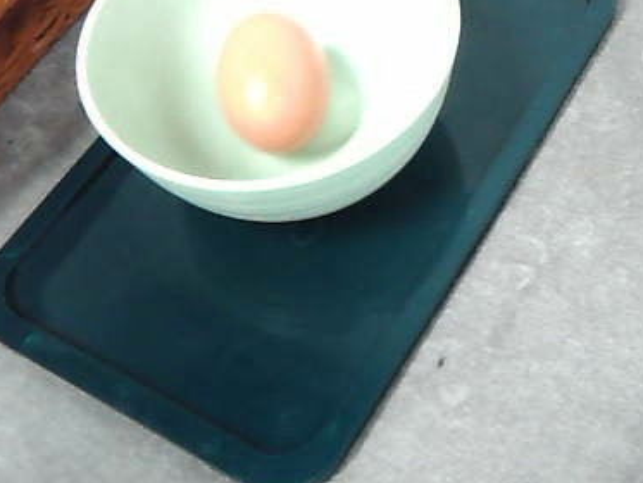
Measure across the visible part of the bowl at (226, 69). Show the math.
Real size: about 12.8 cm
Edge pixels: (76, 69), (450, 69)
Apparent size = 450 - 76 = 374 px
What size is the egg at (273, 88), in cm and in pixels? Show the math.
Real size: about 5.1 cm
Edge pixels: (273, 12), (273, 150)
Apparent size = 150 - 12 = 138 px
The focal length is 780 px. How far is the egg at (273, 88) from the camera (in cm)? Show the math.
Distance from the camera = focal length * real size / apparent size = 780 * 5.1 / 138 = 28.8 cm
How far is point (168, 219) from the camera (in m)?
0.314
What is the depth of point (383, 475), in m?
0.268
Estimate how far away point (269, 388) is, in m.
0.279
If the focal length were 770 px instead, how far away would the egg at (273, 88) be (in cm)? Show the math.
Distance from the camera = focal length * real size / apparent size = 770 * 5.1 / 138 = 28.5 cm
